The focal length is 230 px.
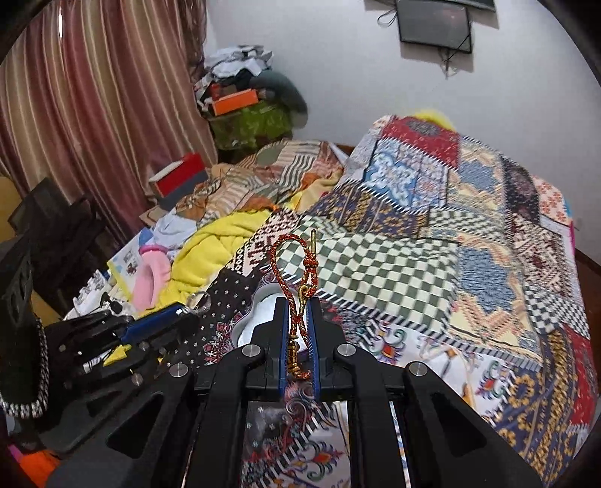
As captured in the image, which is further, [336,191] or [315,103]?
[315,103]

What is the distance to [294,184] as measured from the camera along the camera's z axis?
87.6cm

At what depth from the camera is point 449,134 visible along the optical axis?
52.5cm

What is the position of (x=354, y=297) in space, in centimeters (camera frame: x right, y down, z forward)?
(7.6, 6.0, 27.5)

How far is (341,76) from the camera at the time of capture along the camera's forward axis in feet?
3.742

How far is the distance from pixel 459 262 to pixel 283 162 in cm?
84.7

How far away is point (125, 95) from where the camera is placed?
100.3 cm

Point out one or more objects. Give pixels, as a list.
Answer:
- braided cord bracelet (297, 270)

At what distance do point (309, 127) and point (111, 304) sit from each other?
5.399 feet

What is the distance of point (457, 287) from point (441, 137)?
0.522 m

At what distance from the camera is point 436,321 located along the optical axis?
0.709ft

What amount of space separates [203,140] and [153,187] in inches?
29.10

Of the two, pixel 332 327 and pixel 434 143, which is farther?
pixel 434 143

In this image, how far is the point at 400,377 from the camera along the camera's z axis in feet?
0.207

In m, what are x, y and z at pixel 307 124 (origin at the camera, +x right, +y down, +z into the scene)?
(0.106, -0.924, 1.552)

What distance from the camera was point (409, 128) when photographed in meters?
0.549

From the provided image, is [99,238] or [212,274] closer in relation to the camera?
[212,274]

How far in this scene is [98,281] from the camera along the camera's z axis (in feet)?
2.013
